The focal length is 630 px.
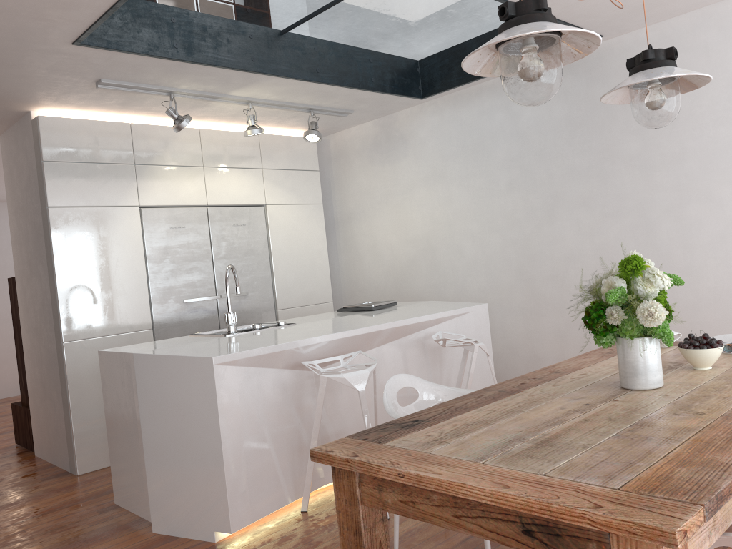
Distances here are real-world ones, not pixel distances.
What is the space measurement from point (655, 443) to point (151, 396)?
7.79ft

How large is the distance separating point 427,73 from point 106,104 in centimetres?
241

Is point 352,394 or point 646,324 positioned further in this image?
point 352,394

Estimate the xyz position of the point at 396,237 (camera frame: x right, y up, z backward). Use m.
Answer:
(0.27, 0.33, -5.61)

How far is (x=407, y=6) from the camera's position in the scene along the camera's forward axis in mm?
3984

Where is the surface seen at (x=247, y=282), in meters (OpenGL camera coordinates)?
(-0.99, -0.06, -5.31)

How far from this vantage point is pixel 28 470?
4.55 metres

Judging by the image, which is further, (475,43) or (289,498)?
(475,43)

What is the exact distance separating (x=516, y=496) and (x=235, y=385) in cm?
196

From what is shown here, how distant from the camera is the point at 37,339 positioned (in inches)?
184

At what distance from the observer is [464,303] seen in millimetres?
4427

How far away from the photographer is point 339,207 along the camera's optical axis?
6.12 meters

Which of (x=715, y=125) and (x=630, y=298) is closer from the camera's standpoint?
(x=630, y=298)

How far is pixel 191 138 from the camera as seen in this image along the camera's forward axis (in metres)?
5.02

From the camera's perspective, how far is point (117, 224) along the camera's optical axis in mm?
4571

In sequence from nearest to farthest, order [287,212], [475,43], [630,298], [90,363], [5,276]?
[630,298] < [90,363] < [475,43] < [287,212] < [5,276]

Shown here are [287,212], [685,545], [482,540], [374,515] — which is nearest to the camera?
[685,545]

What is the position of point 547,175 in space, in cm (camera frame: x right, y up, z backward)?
(128, 70, -449)

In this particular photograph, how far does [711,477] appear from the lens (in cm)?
125

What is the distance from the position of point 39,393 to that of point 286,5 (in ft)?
10.9

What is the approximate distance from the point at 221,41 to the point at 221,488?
258cm

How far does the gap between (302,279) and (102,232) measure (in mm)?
1789

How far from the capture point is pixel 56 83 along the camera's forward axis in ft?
12.6
